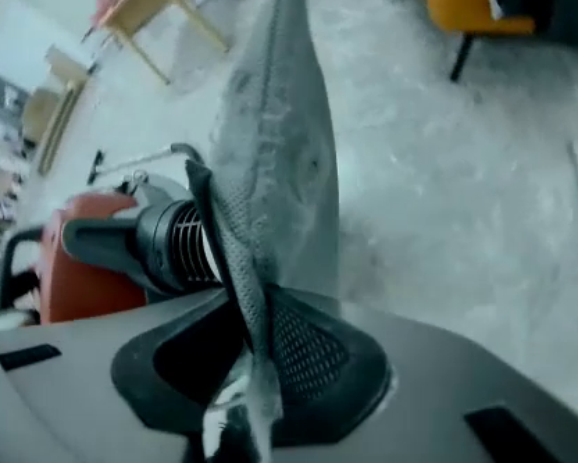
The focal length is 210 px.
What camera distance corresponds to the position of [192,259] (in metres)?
0.103

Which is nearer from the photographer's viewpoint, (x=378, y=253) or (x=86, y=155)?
(x=378, y=253)

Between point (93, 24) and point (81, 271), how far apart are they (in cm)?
356.1

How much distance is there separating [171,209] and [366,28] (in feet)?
2.572

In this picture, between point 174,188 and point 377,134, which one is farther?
point 377,134

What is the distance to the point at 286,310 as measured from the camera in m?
0.091

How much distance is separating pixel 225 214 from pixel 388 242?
1.353 ft

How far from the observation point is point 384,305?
0.421 meters

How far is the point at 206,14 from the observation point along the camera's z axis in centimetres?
83.3

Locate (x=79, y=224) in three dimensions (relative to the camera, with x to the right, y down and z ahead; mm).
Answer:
(-107, 2, 78)

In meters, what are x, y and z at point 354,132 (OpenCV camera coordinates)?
(0.166, -0.230, 0.469)

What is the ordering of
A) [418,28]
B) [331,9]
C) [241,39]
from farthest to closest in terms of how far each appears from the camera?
[241,39] > [331,9] > [418,28]

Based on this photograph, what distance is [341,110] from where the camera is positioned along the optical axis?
1.588ft

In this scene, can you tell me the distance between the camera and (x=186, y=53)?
0.811 m

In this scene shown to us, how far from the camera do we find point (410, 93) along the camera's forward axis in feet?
1.391

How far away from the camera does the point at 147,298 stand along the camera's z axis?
0.127 meters

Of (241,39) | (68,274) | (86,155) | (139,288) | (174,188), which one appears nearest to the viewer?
(68,274)

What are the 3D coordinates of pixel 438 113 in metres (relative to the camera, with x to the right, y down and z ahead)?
(0.360, -0.251, 0.400)

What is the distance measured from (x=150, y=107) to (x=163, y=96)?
0.107 m

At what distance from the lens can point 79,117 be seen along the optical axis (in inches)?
65.70

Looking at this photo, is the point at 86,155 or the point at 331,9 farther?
the point at 86,155

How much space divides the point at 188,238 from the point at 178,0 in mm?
961

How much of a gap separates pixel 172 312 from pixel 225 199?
0.169ft
